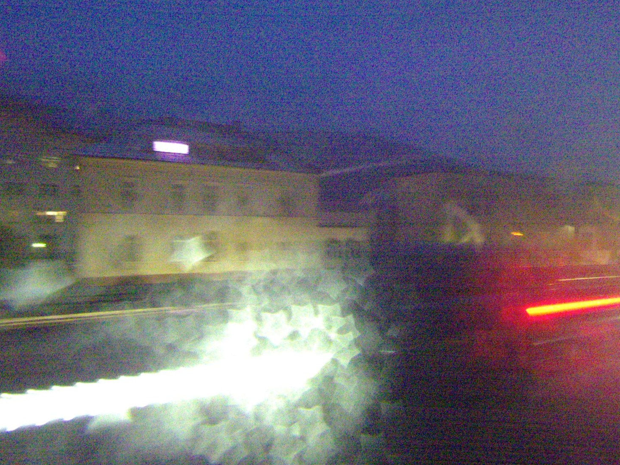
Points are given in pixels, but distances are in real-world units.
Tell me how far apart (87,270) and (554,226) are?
58.7m

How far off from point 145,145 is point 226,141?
7575mm

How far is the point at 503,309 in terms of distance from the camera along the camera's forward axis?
3154mm

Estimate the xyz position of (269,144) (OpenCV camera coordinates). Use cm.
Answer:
(-392, -836, 4145)

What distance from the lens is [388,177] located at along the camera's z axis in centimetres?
5770

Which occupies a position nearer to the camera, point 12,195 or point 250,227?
point 250,227

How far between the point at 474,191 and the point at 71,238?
62.3 m

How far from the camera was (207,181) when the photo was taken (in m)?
36.0

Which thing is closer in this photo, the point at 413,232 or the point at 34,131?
the point at 413,232

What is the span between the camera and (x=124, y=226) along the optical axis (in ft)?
109

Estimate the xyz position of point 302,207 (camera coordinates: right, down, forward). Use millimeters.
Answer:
(-679, -2264, 40183)

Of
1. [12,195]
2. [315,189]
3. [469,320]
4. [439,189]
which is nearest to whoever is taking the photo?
[469,320]

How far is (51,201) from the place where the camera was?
67766 millimetres

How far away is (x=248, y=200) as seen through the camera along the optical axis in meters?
37.7

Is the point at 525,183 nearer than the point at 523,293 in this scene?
No

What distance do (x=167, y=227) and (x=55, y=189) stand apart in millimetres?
44587

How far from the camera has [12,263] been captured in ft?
93.9

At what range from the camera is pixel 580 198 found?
203ft

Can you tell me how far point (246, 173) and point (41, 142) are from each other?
156 feet

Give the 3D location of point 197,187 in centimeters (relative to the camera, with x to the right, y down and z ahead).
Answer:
(-943, -362, 3566)

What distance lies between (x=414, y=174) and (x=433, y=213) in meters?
5.98

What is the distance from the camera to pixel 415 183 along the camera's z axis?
5273 cm

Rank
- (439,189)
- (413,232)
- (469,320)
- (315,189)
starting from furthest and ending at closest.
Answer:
(413,232)
(439,189)
(315,189)
(469,320)
